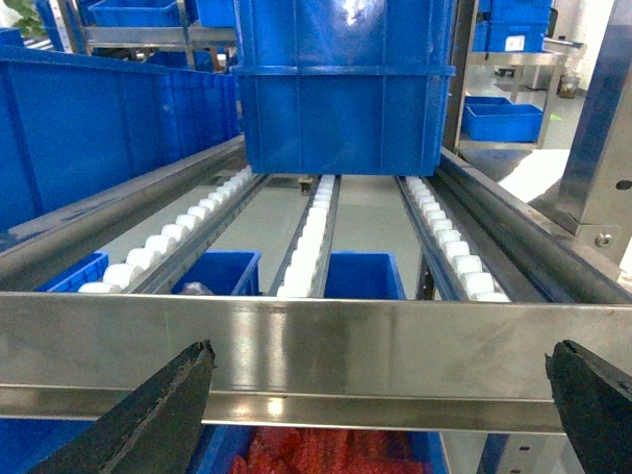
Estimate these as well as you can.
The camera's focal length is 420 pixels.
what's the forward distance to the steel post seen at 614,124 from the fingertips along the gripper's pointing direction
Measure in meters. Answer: It's 0.238 meters.
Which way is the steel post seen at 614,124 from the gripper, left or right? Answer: Right, I think.
